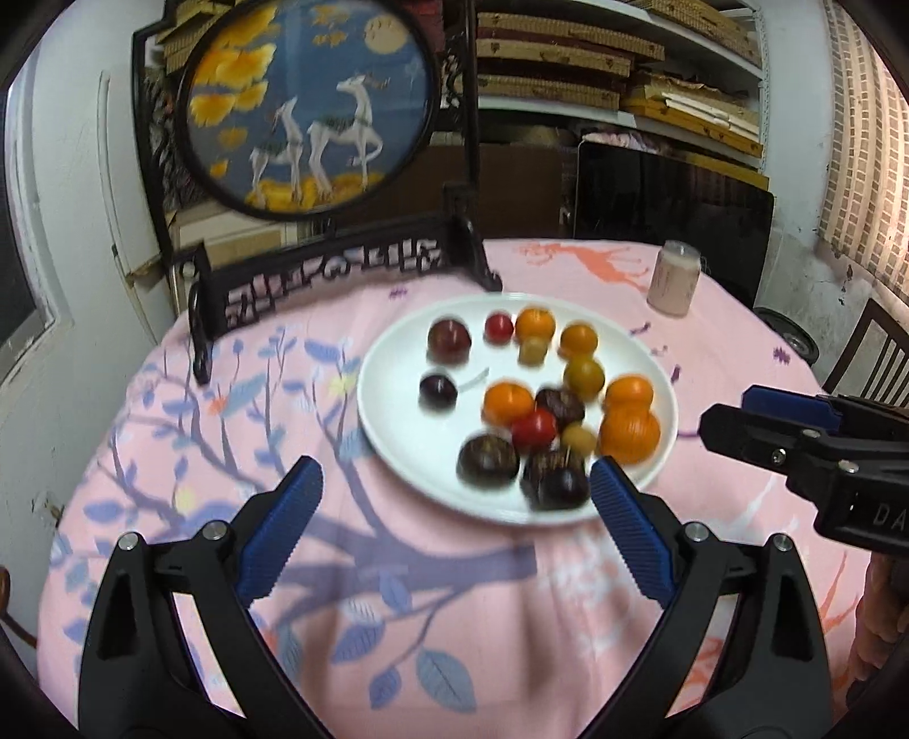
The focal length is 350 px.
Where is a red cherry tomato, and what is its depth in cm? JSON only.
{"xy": [538, 430], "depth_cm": 22.2}
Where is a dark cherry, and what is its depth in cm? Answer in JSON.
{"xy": [437, 388], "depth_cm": 26.5}
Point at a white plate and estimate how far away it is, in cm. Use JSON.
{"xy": [418, 442], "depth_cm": 24.8}
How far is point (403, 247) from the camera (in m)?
0.439
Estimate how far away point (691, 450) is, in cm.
24.0
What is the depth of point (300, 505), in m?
0.095
